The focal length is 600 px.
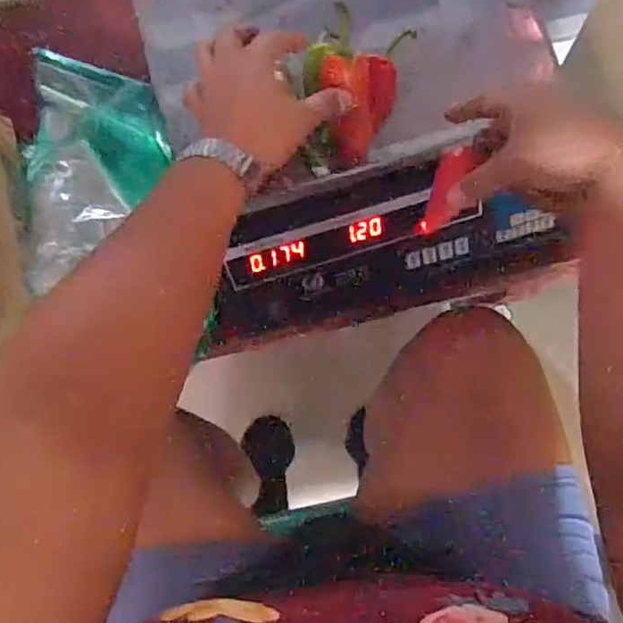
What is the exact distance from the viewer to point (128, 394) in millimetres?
364

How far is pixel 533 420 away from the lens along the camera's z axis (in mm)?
488

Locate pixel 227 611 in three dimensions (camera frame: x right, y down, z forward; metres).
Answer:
(-0.038, 0.135, 0.263)

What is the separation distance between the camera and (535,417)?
48.8 cm

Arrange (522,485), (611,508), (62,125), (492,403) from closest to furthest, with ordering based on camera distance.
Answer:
(611,508) < (522,485) < (492,403) < (62,125)

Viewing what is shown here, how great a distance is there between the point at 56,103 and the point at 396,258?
0.383 m

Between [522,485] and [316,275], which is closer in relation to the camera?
[522,485]

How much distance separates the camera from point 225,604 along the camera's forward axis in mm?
270

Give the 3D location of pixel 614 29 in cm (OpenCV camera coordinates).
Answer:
(23.4, -21.7, 46.6)

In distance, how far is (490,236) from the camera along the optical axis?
0.550 metres

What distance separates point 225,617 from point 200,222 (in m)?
0.231

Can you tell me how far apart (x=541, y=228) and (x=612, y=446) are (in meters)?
0.247

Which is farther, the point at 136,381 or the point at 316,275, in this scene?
the point at 316,275

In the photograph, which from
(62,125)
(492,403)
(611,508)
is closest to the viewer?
(611,508)

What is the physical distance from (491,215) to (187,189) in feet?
0.963

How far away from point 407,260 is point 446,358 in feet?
0.326

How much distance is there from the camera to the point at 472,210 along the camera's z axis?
0.545 metres

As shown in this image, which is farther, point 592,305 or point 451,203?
point 451,203

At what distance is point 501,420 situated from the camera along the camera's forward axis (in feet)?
1.651

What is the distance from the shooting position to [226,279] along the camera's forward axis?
0.533 metres

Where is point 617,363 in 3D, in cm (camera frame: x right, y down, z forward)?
(18.1, 3.1, 34.7)

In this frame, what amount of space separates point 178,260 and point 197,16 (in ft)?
0.931

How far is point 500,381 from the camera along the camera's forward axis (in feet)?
1.695
